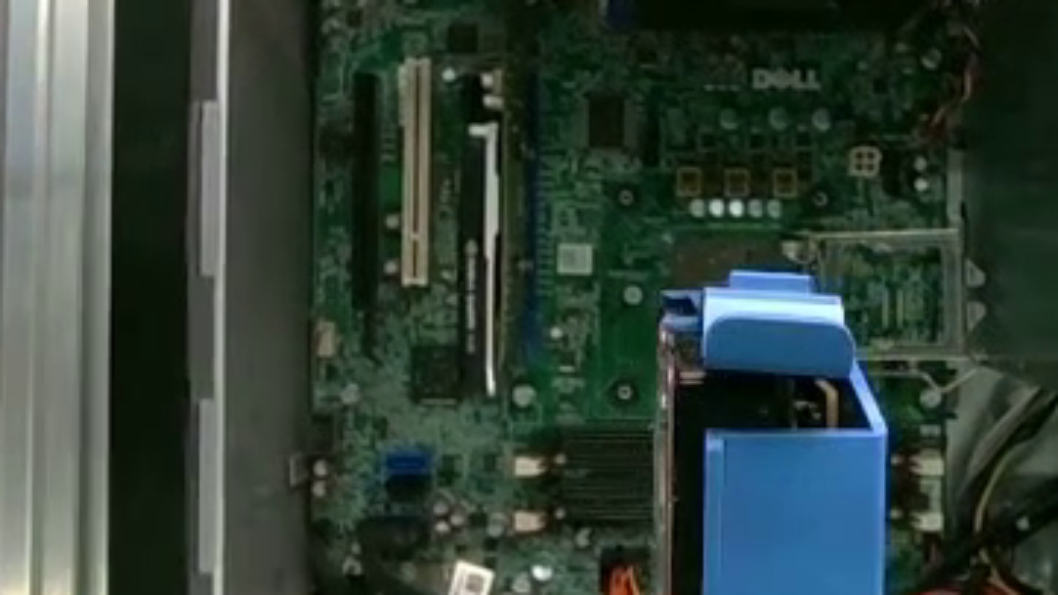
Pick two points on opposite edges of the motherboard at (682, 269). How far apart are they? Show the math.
Actual span ≈ 24.5 cm
Endpoints: (315, 269), (962, 269)
Span in pixels = 962 − 315 = 647 px
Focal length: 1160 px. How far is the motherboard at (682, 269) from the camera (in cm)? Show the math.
Distance = focal length × actual span / span in pixels = 1160 × 24.5 / 647 = 43.9 cm
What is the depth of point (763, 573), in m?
0.123
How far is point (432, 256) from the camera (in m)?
0.441
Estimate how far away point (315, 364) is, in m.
0.442
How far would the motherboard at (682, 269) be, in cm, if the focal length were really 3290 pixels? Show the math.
Distance = focal length × actual span / span in pixels = 3290 × 24.5 / 647 = 124.6 cm
